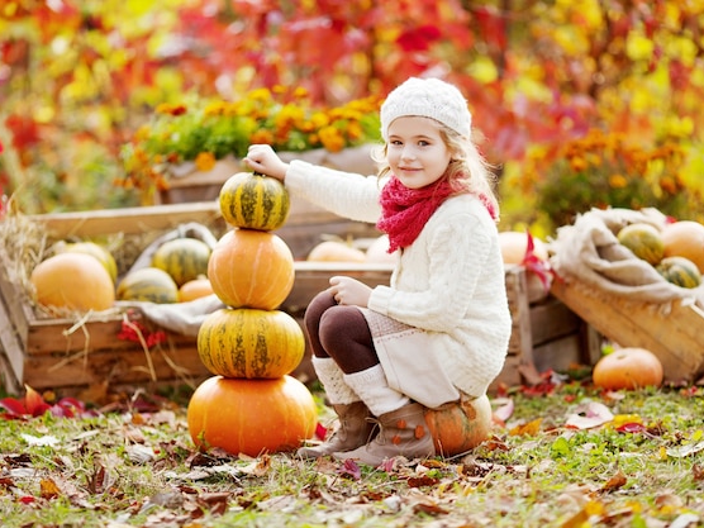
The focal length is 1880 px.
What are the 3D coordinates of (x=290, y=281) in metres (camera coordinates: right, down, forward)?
(-0.22, 0.06, 6.59)

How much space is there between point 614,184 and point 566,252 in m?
2.37

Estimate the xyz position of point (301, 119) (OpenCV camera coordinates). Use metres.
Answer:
(-0.27, -0.78, 10.13)

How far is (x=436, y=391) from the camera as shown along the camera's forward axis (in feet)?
19.9

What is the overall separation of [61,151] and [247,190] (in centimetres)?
1190

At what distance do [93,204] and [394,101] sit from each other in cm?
909

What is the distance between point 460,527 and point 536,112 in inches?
326

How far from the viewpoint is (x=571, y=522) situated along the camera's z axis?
14.3 feet

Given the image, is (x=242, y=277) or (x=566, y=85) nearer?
(x=242, y=277)

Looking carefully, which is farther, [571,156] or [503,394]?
[571,156]

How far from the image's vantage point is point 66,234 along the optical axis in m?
9.29

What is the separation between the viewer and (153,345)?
809 centimetres

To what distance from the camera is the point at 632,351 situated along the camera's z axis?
8133mm

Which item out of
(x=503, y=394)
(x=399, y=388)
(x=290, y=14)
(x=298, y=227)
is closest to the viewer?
(x=399, y=388)

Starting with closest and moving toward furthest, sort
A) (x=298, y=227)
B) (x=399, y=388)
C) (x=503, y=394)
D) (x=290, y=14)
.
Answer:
(x=399, y=388), (x=503, y=394), (x=298, y=227), (x=290, y=14)

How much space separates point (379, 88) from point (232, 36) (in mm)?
1125

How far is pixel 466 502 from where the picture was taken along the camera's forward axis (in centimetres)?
494

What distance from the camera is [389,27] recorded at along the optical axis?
1353 cm

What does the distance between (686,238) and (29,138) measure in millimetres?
7591

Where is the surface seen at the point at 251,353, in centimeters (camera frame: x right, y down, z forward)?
(-34, 30, 634)

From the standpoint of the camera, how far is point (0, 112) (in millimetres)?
15203

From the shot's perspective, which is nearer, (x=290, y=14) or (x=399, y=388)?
(x=399, y=388)

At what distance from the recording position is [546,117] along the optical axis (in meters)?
12.5
